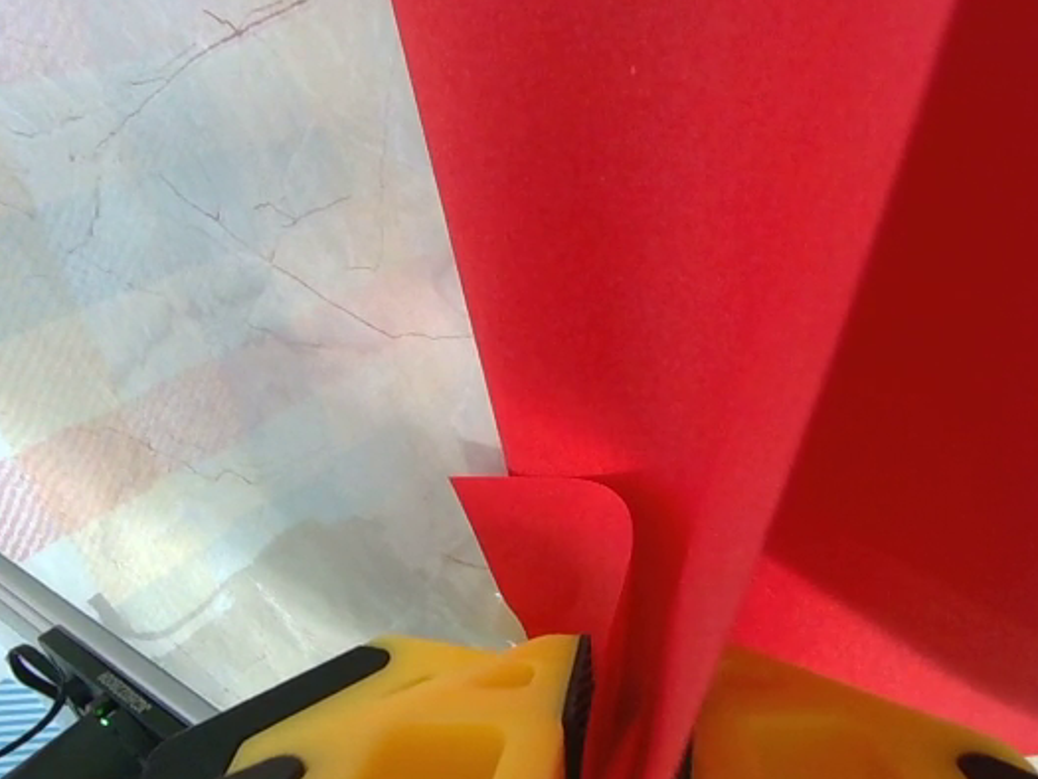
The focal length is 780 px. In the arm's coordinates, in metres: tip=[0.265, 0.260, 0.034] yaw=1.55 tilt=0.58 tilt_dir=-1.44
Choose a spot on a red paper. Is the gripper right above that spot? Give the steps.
Red paper: pixel (849, 208)
Going straight down, the gripper lands at: (707, 566)
Offset right in the image ≈ 0.013 m
Offset up in the image ≈ 0.053 m
Image right, in the arm's axes = (cos(yaw), sin(yaw)) = (cos(1.55), sin(1.55)) = (0.021, 1.000)
Image up, in the arm's axes = (-sin(yaw), cos(yaw)) = (-1.000, 0.021)
Move = offset right × image right + offset up × image up = 0.013 × (0.021, 1.000) + 0.053 × (-1.000, 0.021) = (-0.053, 0.014) m
Goal = tip + move = (0.265, 0.260) + (-0.053, 0.014) = (0.212, 0.274) m
Length of the move = √((-0.053)² + 0.014²) = 0.055 m
Lined up (within 0.02 m)? 0.055 ≥ 0.02, so no
